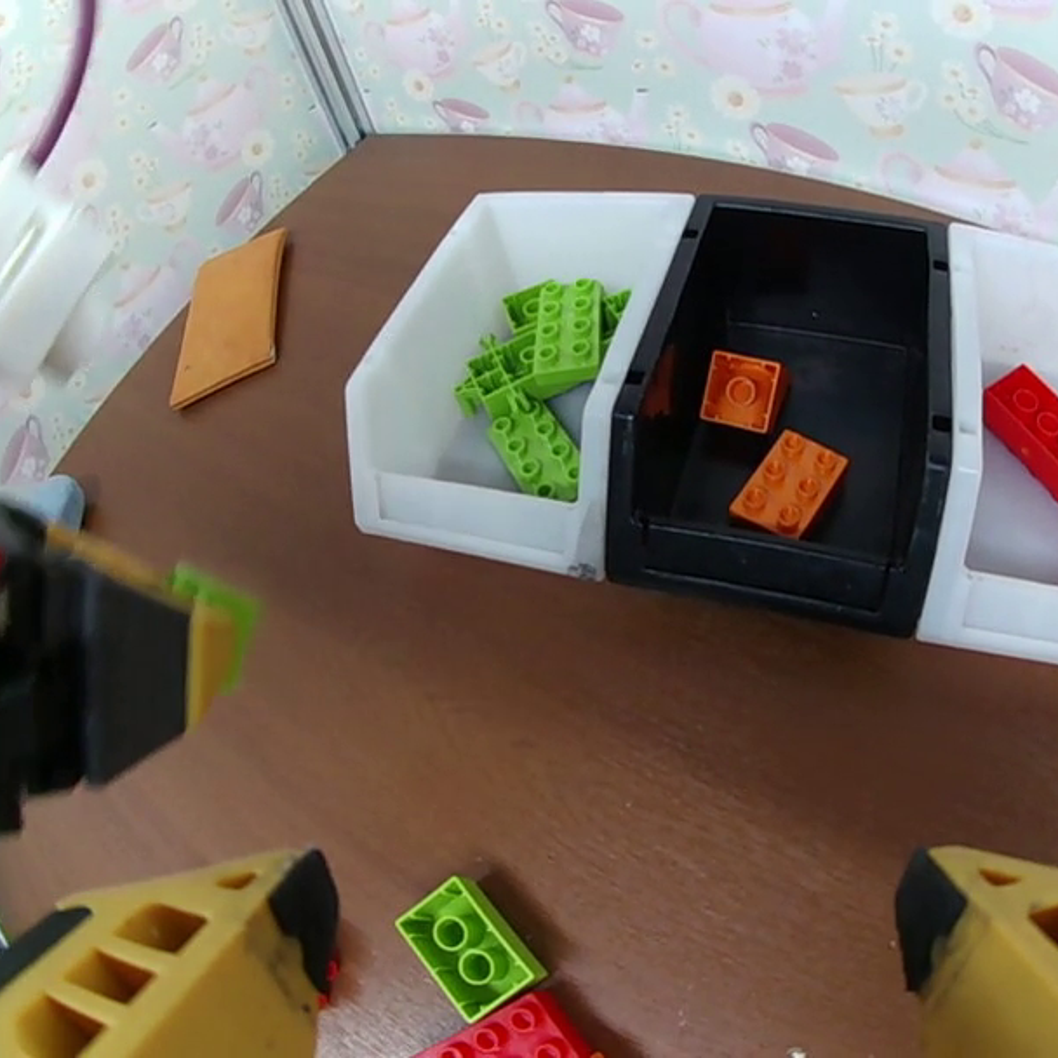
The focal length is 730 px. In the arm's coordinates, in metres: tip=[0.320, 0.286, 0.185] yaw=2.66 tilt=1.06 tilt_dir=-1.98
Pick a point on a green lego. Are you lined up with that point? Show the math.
Green lego: pixel (453, 931)
Where the gripper would land if lowered vertically: (704, 932)
Gap right in the picture ≈ -0.090 m
Gap up in the picture ≈ -0.002 m
Picture right, in the arm's axes = (cos(yaw), sin(yaw)) = (cos(2.66), sin(2.66)) = (-0.886, 0.463)
Picture up, in the arm's axes = (-sin(yaw), cos(yaw)) = (-0.463, -0.886)
Move = gap right × picture right + gap up × picture up = -0.090 × (-0.886, 0.463) + (-0.002) × (-0.463, -0.886) = (0.081, -0.040) m
New position = tip + move = (0.320, 0.286) + (0.081, -0.040) = (0.401, 0.246) m
Length of the move = √(0.081² + (-0.040)²) = 0.090 m
Lined up (within 0.02 m)? 0.090 ≥ 0.02, so no
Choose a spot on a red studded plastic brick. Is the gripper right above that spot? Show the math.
Red studded plastic brick: pixel (1039, 427)
Where the gripper would land if lowered vertically: (704, 932)
Gap right in the picture ≈ 0.164 m
Gap up in the picture ≈ 0.189 m
Picture right, in the arm's axes = (cos(yaw), sin(yaw)) = (cos(2.66), sin(2.66)) = (-0.886, 0.463)
Picture up, in the arm's axes = (-sin(yaw), cos(yaw)) = (-0.463, -0.886)
Move = gap right × picture right + gap up × picture up = 0.164 × (-0.886, 0.463) + 0.189 × (-0.463, -0.886) = (-0.233, -0.092) m
New position = tip + move = (0.320, 0.286) + (-0.233, -0.092) = (0.087, 0.194) m
Length of the move = √((-0.233)² + (-0.092)²) = 0.251 m
Lined up (within 0.02 m)? 0.251 ≥ 0.02, so no
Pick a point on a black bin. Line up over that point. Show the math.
Black bin: pixel (836, 294)
Where the gripper would land if lowered vertically: (704, 932)
Gap right in the picture ≈ 0.082 m
Gap up in the picture ≈ 0.273 m
Picture right, in the arm's axes = (cos(yaw), sin(yaw)) = (cos(2.66), sin(2.66)) = (-0.886, 0.463)
Picture up, in the arm's axes = (-sin(yaw), cos(yaw)) = (-0.463, -0.886)
Move = gap right × picture right + gap up × picture up = 0.082 × (-0.886, 0.463) + 0.273 × (-0.463, -0.886) = (-0.199, -0.204) m
New position = tip + move = (0.320, 0.286) + (-0.199, -0.204) = (0.121, 0.082) m
Length of the move = √((-0.199)² + (-0.204)²) = 0.285 m
Lined up before the move (within 0.02 m)? 0.285 ≥ 0.02, so no
